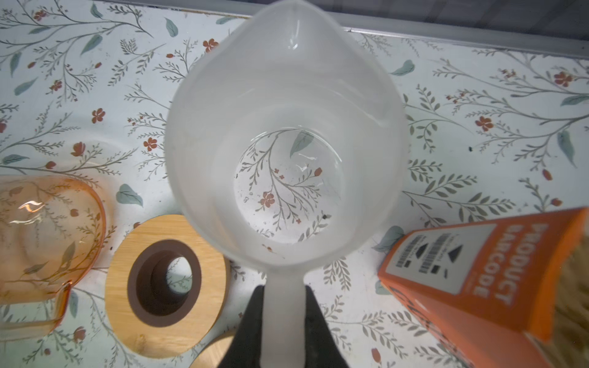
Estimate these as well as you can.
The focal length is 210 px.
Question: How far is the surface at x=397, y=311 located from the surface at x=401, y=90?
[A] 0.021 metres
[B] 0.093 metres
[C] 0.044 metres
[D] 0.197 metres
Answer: D

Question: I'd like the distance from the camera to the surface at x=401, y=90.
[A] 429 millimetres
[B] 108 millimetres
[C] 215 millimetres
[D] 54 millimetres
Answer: C

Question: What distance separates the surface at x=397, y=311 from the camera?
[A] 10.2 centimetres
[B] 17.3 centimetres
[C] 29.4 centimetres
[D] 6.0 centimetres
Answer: B

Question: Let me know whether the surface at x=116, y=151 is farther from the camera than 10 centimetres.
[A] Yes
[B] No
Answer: A

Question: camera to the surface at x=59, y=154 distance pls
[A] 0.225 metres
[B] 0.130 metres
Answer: A

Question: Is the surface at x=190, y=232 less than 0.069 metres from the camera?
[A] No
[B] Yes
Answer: A

